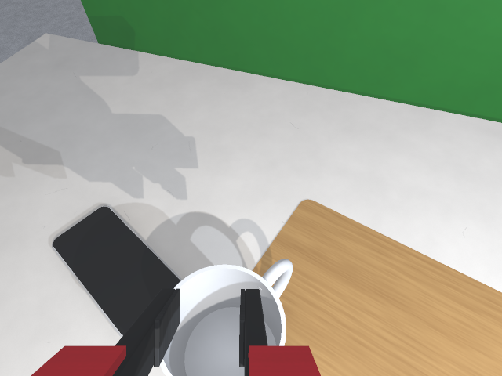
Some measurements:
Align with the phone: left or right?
left

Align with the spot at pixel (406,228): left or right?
right

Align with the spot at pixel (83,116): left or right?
left

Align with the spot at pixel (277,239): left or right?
right

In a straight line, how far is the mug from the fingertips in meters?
0.157

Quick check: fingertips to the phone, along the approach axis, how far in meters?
0.177

